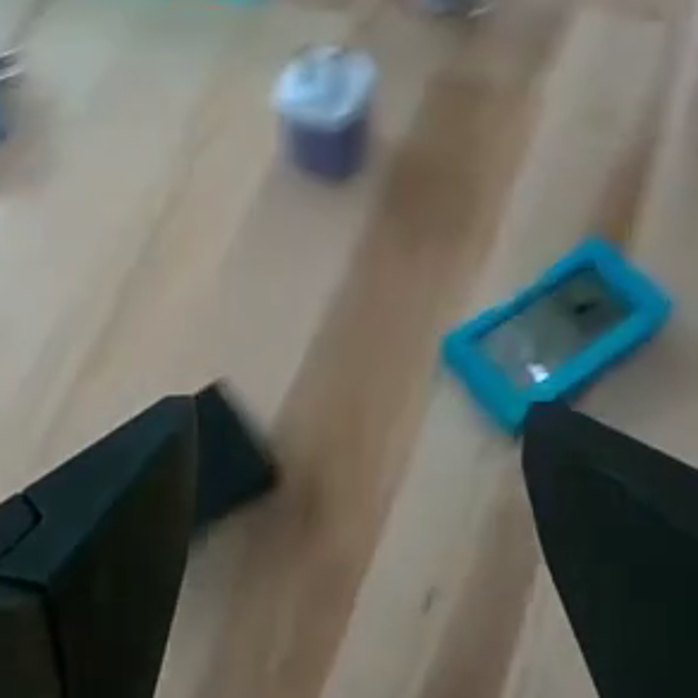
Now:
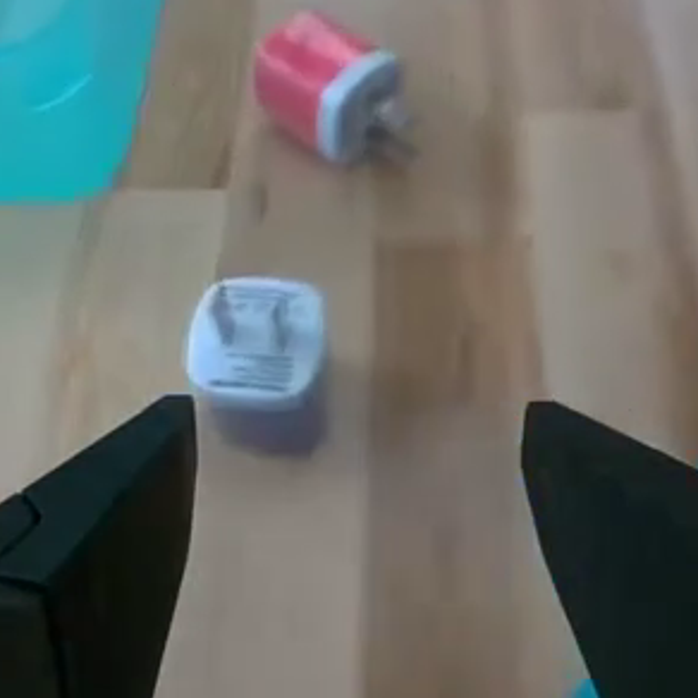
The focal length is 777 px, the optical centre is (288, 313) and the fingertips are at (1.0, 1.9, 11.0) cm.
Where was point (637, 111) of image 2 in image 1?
[665, 24]
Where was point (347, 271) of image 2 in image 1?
[406, 84]
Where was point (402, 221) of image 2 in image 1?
[458, 62]
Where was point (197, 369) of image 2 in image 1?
[281, 91]
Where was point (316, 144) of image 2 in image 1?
out of view
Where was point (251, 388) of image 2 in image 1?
[311, 108]
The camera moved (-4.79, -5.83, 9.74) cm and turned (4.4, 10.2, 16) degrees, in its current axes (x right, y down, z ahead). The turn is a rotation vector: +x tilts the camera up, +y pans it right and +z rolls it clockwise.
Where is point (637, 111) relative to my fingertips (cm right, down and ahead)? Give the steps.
Same point in image 1: (665, 24)
Lens distortion: small
With the camera's turn undone = (665, 24) rotated by (-4.4, -10.2, -16) degrees = (424, 38)
Parallax in x = 424 − 637 = -213 px
Pixels from centre = 424 − 288 = 136 px
Depth = (focal length × move right − pixels from centre × move ahead) ÷ parallax = (777 × (-4.79) − 136 × 9.74) ÷ (-213) = (-3721.83 − 1324.64) ÷ (-213) = -5046.47 ÷ (-213) = 23.7 cm
Right of the camera = (x − centre x) × depth ÷ focal length = (637 − 288) × 23.7 ÷ 777 = 10.6 cm
Down from the camera = (y − centre y) × depth ÷ focal length = (111 − 313) × 23.7 ÷ 777 = -6.2 cm
Offset = (right, down, depth) − fingertips = (10.6, -6.2, 23.7) − (1.0, 1.9, 11.0) = (9.6, -8.1, 12.7) cm
If I closed now, would that point be between the fingertips? no
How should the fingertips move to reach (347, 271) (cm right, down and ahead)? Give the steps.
Same point in image 1: (406, 84)
Lens distortion: small
With the camera's turn undone = (406, 84) rotated by (-4.4, -10.2, -16) degrees = (210, 144)
Parallax in x = 210 − 347 = -137 px
Pixels from centre = 210 − 288 = -78 px
Depth = (focal length × move right − pixels from centre × move ahead) ÷ parallax = (777 × (-4.79) − (-78) × 9.74) ÷ (-137) = (-3721.83 − (-759.72)) ÷ (-137) = -2962.11 ÷ (-137) = 21.6 cm
Right of the camera = (x − centre x) × depth ÷ focal length = (347 − 288) × 21.6 ÷ 777 = 1.6 cm
Down from the camera = (y − centre y) × depth ÷ focal length = (271 − 313) × 21.6 ÷ 777 = -1.2 cm
Offset = (right, down, depth) − fingertips = (1.6, -1.2, 21.6) − (1.0, 1.9, 11.0) = (0.6, -3.1, 10.6) cm
If I closed now, would that point be between the fingertips? no
